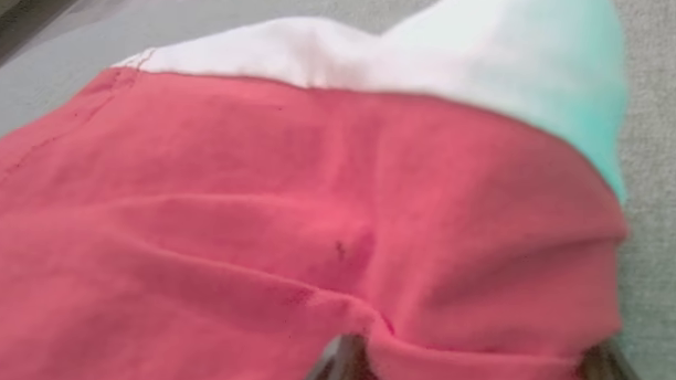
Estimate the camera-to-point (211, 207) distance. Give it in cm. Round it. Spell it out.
twelve centimetres
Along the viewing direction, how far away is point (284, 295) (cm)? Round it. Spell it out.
ten centimetres
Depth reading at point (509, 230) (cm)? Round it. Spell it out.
eight centimetres
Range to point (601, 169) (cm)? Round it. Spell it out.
eight centimetres
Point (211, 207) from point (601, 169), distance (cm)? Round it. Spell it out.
seven centimetres
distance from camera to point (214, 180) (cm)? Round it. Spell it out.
twelve centimetres
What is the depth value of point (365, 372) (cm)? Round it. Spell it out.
nine centimetres
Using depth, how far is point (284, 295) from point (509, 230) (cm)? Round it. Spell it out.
four centimetres
